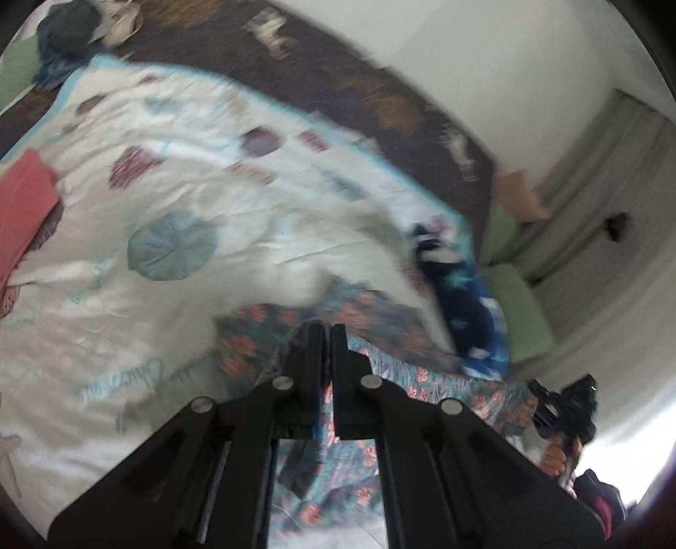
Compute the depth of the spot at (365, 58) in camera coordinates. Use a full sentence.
The spot at (365, 58) sits 32.1 inches from the camera.
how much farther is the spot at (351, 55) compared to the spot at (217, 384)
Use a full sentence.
Relative to the spot at (217, 384), the spot at (351, 55) is further back by 23.6 inches.
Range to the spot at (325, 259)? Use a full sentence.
The spot at (325, 259) lies at roughly 15.0 inches from the camera.
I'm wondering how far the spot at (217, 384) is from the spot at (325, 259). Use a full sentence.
A string stretched from the spot at (325, 259) to the spot at (217, 384) would measure 9.4 inches.
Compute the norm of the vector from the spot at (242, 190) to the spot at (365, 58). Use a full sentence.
The vector from the spot at (242, 190) to the spot at (365, 58) has a length of 35.8 inches.
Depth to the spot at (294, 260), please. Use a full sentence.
Measured from the camera, the spot at (294, 260) is 13.4 inches away.
